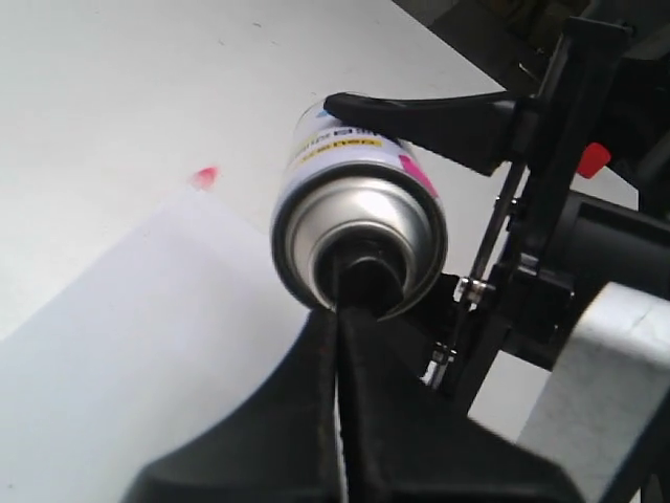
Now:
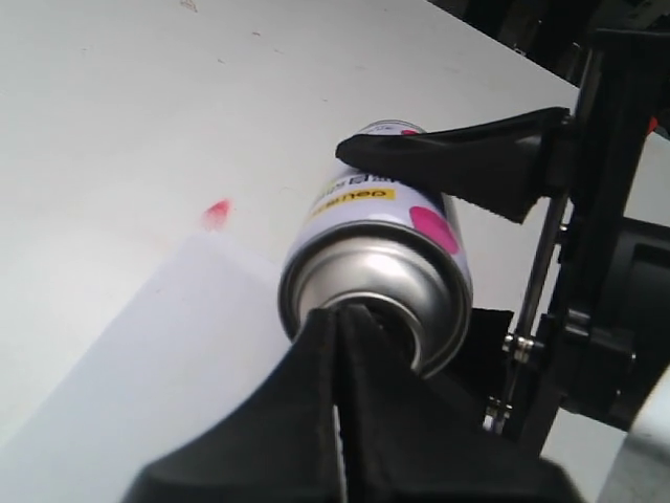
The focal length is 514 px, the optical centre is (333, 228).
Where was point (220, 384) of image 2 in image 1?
[196, 321]
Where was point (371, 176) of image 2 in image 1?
[354, 130]
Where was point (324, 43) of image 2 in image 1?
[317, 43]
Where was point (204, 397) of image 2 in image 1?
[181, 331]
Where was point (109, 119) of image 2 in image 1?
[113, 79]
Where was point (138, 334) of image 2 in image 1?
[125, 269]
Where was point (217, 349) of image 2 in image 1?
[195, 292]
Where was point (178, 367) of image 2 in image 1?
[159, 302]
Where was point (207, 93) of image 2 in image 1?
[206, 70]
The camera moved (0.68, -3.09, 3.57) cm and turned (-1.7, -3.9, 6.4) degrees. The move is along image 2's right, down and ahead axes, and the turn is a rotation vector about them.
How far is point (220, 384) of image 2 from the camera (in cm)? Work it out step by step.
Match in image 1: (196, 321)
Lens distortion: small
Without the rotation = (196, 321) rotated by (1.7, 3.9, -6.4) degrees = (243, 317)
Shift in y = 317 − 384 = -67 px
Pixels from centre = 317 − 228 = 89 px
Depth = (focal length × move down − pixels from centre × move ahead) ÷ shift = (514 × (-3.09) − 89 × 3.57) ÷ (-67) = (-1588.26 − 317.73) ÷ (-67) = -1905.99 ÷ (-67) = 28.4 cm
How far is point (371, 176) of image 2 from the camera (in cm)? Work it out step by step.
Match in image 1: (354, 130)
Lens distortion: small
Without the rotation = (354, 130) rotated by (1.7, 3.9, -6.4) degrees = (377, 110)
Shift in y = 110 − 176 = -66 px
Pixels from centre = 110 − 228 = -118 px
Depth = (focal length × move down − pixels from centre × move ahead) ÷ shift = (514 × (-3.09) − (-118) × 3.57) ÷ (-66) = (-1588.26 − (-421.26)) ÷ (-66) = -1167 ÷ (-66) = 17.7 cm
